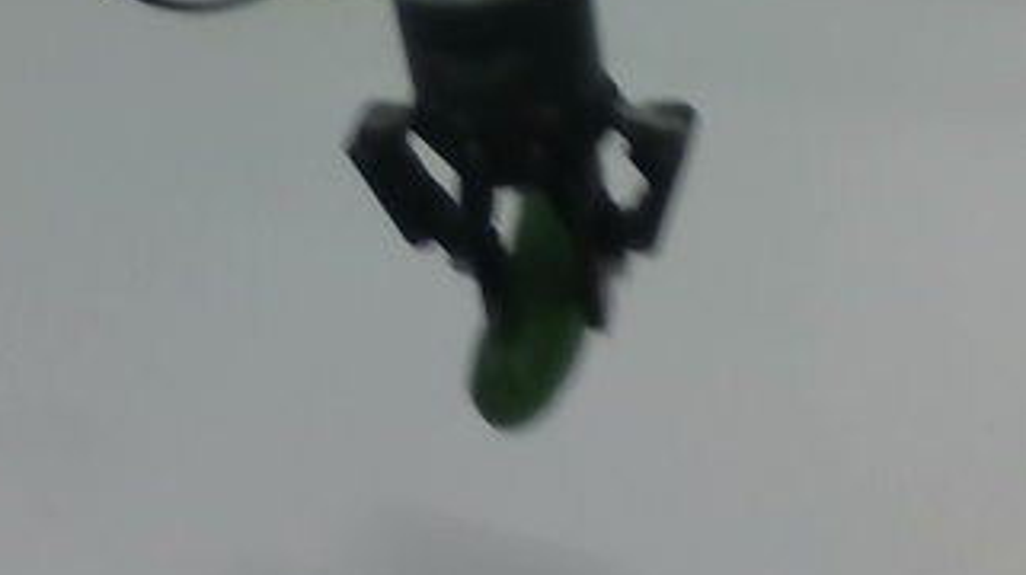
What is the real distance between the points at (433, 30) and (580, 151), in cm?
8.4
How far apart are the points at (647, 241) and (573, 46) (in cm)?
9.5
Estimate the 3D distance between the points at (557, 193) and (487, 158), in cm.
3.0
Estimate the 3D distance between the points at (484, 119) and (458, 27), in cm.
3.9
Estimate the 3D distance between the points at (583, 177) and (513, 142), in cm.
3.0
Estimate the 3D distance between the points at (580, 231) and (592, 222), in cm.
0.6
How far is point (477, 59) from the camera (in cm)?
69.1
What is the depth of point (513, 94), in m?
0.696
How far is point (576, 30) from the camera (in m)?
0.698
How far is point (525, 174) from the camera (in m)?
0.745
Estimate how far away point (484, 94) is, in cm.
69.8
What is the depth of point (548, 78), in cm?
69.7
